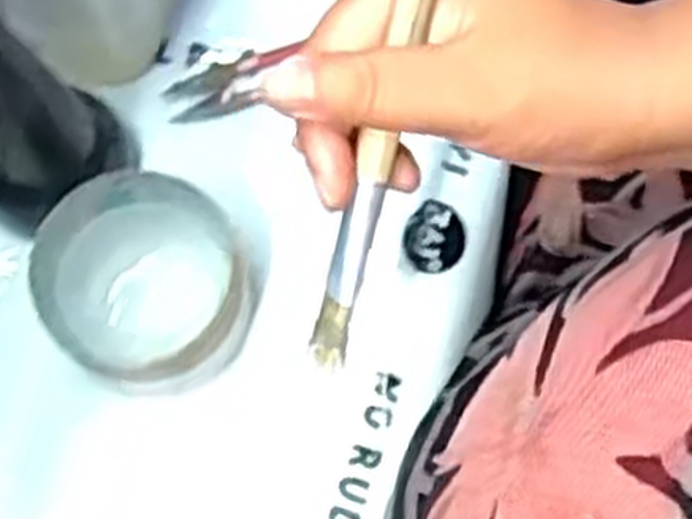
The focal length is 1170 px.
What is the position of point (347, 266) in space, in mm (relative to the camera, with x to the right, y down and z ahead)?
(1, 2, 353)

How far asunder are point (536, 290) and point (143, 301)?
0.188 m

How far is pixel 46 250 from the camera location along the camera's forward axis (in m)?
0.477

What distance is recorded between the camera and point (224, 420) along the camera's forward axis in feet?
1.645

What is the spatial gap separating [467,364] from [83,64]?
0.720 feet

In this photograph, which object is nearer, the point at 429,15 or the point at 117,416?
the point at 429,15

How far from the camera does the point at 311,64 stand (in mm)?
327

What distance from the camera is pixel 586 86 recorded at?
32.9cm

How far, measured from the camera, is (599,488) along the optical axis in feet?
1.045

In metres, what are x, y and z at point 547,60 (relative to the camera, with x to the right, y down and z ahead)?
(0.057, -0.056, 0.329)

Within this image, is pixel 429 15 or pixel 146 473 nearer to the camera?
pixel 429 15

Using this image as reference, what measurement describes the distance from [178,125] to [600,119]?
26.5 centimetres

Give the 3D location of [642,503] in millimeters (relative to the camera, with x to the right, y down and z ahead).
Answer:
(78, 64, 306)

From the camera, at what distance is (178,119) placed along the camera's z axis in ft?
1.803

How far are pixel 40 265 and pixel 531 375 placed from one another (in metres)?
0.213

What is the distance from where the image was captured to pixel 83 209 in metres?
0.483

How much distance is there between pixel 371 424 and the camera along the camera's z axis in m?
0.499

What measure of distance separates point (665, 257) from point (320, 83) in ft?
0.410

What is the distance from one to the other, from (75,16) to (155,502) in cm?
20.6

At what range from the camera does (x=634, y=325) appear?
0.344m
